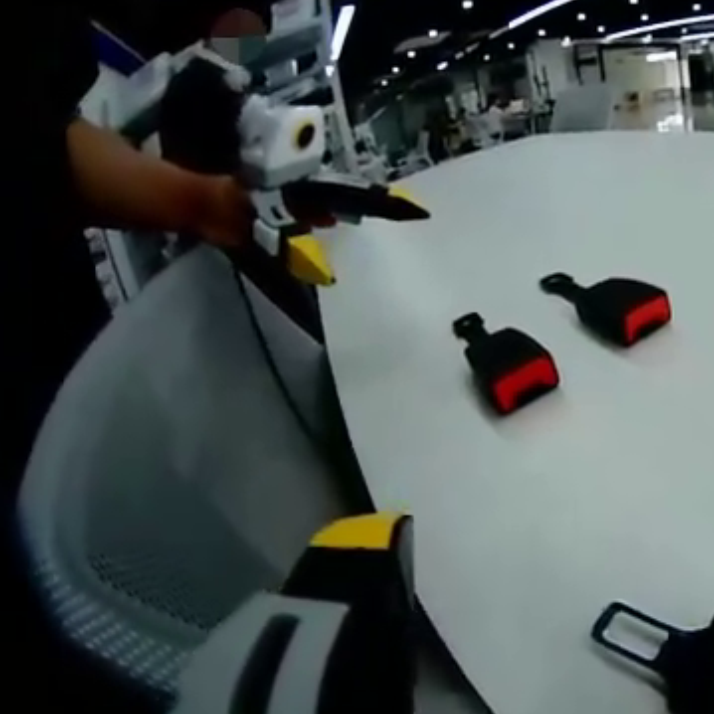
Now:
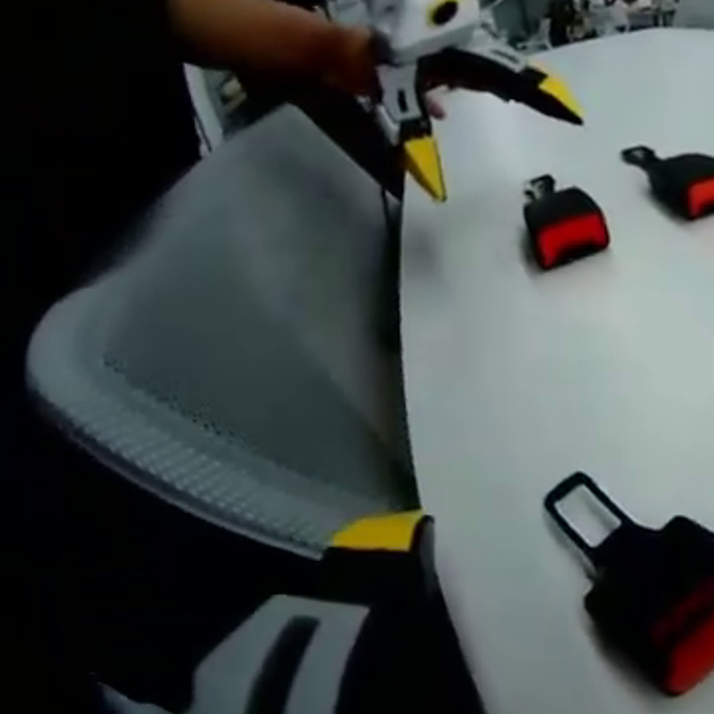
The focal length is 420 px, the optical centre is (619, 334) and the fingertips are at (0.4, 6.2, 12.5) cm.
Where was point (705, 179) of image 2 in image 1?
[635, 307]
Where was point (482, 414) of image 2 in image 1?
[490, 566]
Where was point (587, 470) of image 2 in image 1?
[620, 599]
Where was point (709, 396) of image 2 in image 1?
[696, 507]
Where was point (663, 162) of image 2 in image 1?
[586, 289]
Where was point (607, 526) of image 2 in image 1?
[655, 640]
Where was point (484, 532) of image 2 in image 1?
[536, 674]
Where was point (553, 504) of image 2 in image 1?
[601, 635]
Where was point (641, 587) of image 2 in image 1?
out of view
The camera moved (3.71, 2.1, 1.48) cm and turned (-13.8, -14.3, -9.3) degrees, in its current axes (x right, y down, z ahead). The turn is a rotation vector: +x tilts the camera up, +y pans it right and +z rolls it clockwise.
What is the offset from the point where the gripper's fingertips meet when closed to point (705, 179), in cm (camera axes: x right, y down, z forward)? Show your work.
Match in image 1: (635, 307)
Lens distortion: too large to triangulate
Depth ≈ 26.7 cm
Right of the camera ≈ 5.8 cm
Down from the camera ≈ -10.5 cm
From the fingertips = (right, down, depth) - fingertips = (5.8, -10.5, 26.7) - (0.4, 6.2, 12.5) = (5.4, -16.7, 14.2) cm
Would closing now pinch that exact spot? no
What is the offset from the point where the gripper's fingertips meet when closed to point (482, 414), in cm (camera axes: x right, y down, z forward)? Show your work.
Match in image 1: (490, 566)
Lens distortion: too large to triangulate
Depth ≈ 19.6 cm
Right of the camera ≈ -6.7 cm
Down from the camera ≈ 3.9 cm
From the fingertips = (right, down, depth) - fingertips = (-6.7, 3.9, 19.6) - (0.4, 6.2, 12.5) = (-7.1, -2.3, 7.1) cm
Would closing now pinch that exact spot? no
